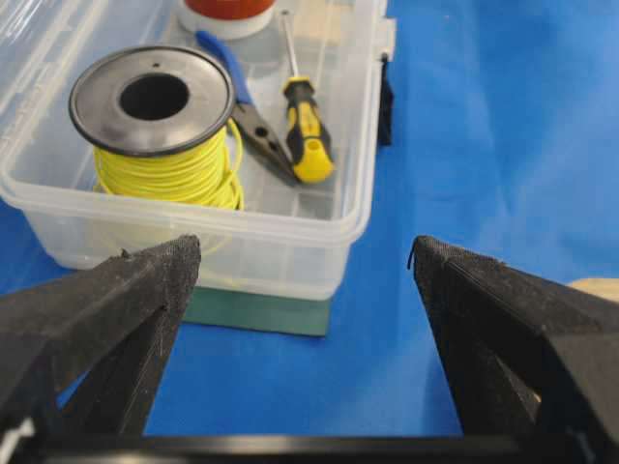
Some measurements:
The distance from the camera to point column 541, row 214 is 38.9 cm.
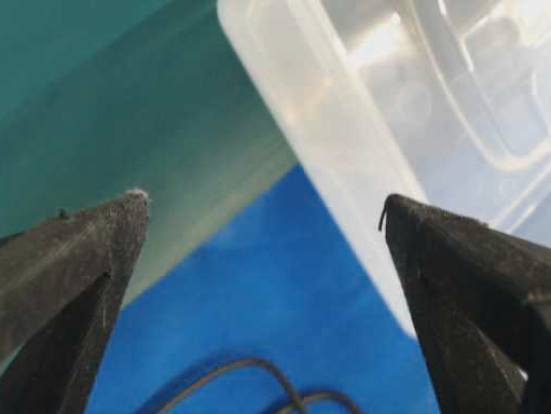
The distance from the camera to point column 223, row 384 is 31.0 cm.
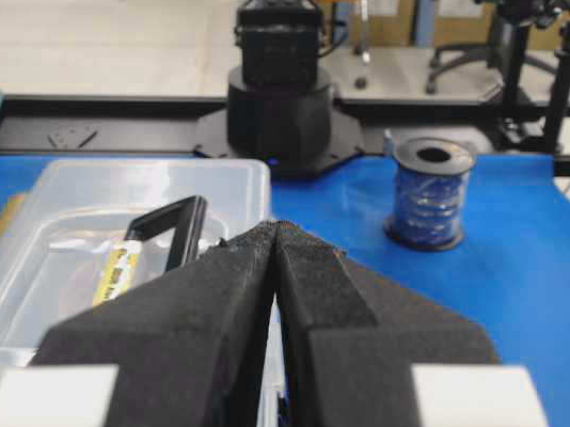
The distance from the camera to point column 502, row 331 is 11.1 cm.
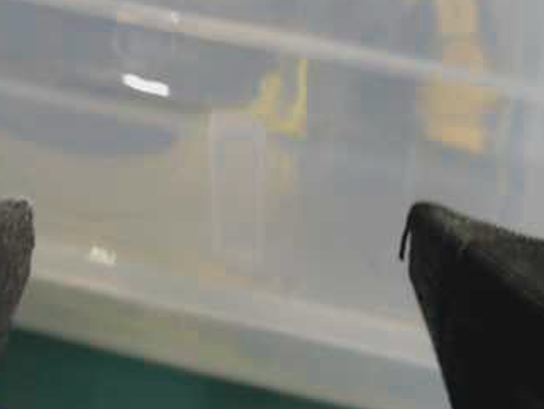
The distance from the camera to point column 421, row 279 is 16.0 cm.
